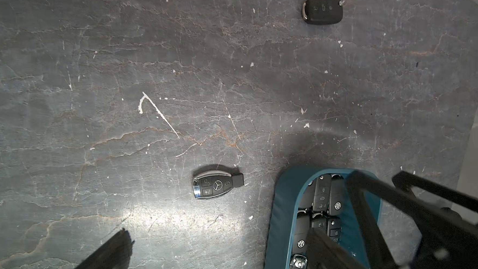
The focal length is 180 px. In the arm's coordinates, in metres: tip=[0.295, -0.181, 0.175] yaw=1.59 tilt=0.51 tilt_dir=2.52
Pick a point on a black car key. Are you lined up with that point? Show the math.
Black car key: pixel (322, 10)
Spot straight below the gripper: (181, 171)
Offset right in the picture: about 0.209 m
Offset up in the picture: about 0.218 m
Picture right, in the arm's axes = (cos(yaw), sin(yaw)) = (cos(1.59), sin(1.59)) = (-0.019, 1.000)
Picture up, in the arm's axes = (-sin(yaw), cos(yaw)) = (-1.000, -0.019)
Move = offset right * picture right + offset up * picture up = 0.209 * (-0.019, 1.000) + 0.218 * (-1.000, -0.019) = (-0.222, 0.205) m
Target = tip + move = (0.295, -0.181) + (-0.222, 0.205) = (0.073, 0.024) m
Distance to move = sqrt((-0.222)^2 + 0.205^2) = 0.302 m
Lined up (within 0.02 m)? 0.302 >= 0.02, so no
